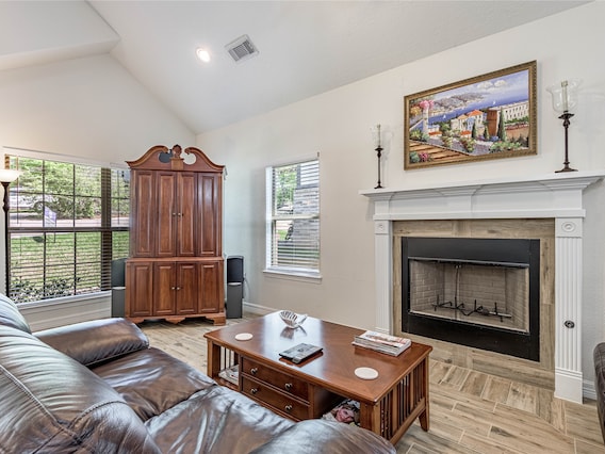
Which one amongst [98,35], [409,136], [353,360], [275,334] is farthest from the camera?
[98,35]

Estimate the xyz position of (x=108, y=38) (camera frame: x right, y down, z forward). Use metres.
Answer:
(-2.34, -2.26, 3.83)

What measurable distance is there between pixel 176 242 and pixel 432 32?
137 inches

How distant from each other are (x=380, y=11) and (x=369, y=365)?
2.80 m

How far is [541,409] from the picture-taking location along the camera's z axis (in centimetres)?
215

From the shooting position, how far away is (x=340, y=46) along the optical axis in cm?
316

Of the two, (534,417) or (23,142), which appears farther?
(23,142)

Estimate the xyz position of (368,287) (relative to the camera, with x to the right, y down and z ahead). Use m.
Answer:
(0.69, 0.63, 3.39)

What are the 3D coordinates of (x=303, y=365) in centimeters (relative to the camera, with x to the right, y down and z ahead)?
(0, 73, 169)

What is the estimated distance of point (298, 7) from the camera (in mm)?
2961

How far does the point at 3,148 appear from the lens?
3448 millimetres

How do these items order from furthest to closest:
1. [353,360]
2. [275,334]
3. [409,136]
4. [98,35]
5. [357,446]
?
[98,35] → [409,136] → [275,334] → [353,360] → [357,446]

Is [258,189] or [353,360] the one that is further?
[258,189]

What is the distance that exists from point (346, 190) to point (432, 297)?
141 cm

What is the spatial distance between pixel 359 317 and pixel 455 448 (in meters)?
1.71

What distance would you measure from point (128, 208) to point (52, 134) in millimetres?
1215

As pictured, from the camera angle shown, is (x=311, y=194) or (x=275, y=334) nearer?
(x=275, y=334)

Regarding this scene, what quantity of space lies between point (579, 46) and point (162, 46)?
4.10 meters

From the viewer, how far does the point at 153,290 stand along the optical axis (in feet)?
12.6

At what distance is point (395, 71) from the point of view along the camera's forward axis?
3.19 meters

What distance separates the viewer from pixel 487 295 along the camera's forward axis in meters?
2.84

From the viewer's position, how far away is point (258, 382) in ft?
6.08

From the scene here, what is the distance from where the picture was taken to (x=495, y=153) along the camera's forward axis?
8.74 ft
